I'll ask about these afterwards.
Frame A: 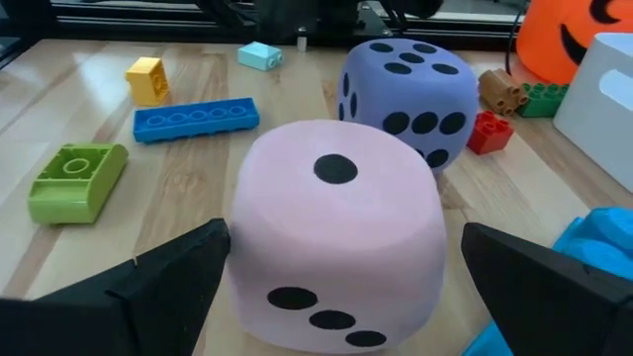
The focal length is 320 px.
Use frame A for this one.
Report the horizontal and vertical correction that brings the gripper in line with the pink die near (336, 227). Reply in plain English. Aiming the tool tip at the pink die near (336, 227) without moving forward requires 0.004 m left and 0.005 m up.
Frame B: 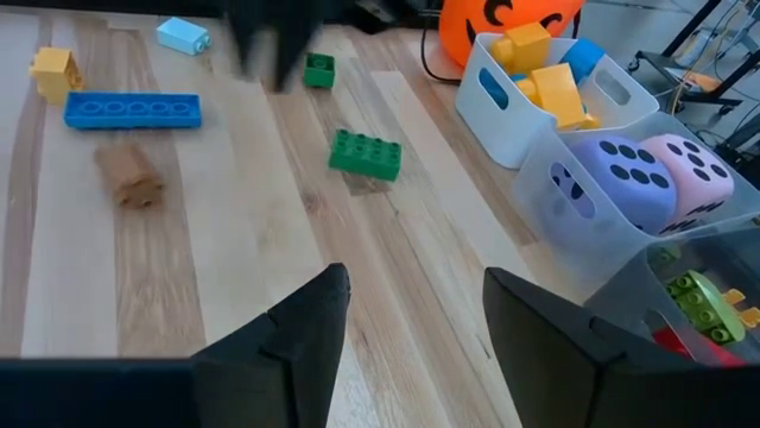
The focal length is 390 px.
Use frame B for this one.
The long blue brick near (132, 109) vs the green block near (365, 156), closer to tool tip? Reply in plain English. Measured against the long blue brick near (132, 109) and the green block near (365, 156), the gripper tips sit closer to the green block.
